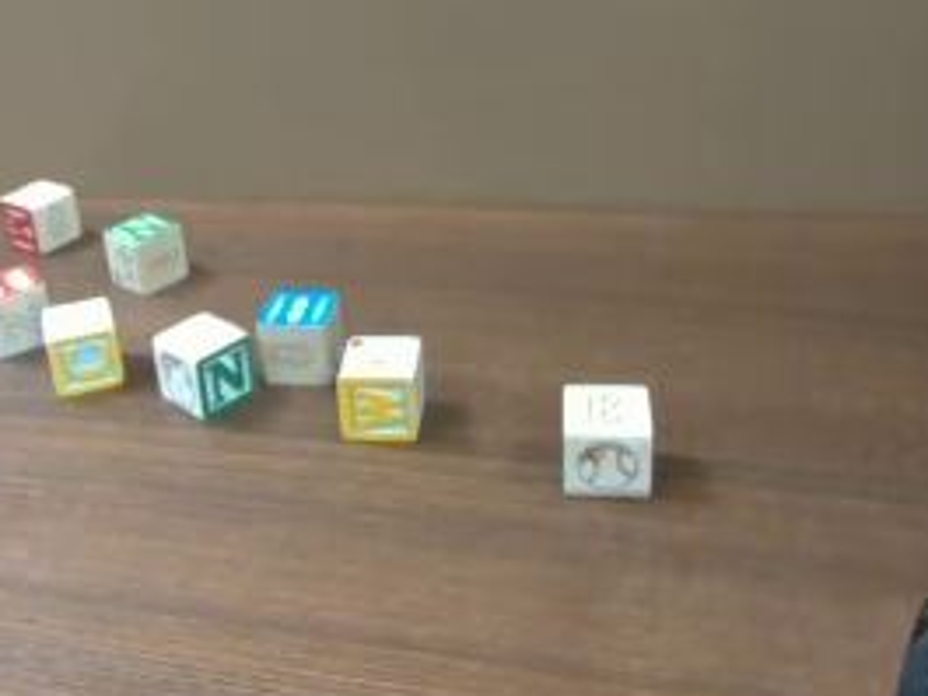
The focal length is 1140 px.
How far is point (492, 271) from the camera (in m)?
0.570
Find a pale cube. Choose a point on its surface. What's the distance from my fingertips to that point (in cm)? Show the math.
Where the fingertips would meet: pixel (351, 651), depth: about 9.5 cm
Pale cube: pixel (611, 410), depth: about 39.8 cm
Ahead = object depth - fingertip depth = 39.8 - 9.5 = 30.3 cm
Right of the fingertips: about 9.0 cm
Down from the fingertips: about 2.7 cm
Distance = sqrt(ahead^2 + right^2 + down^2) = sqrt(30.3^2 + 9.0^2 + 2.7^2) = 31.7 cm
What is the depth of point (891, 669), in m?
0.321
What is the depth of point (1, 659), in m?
0.354
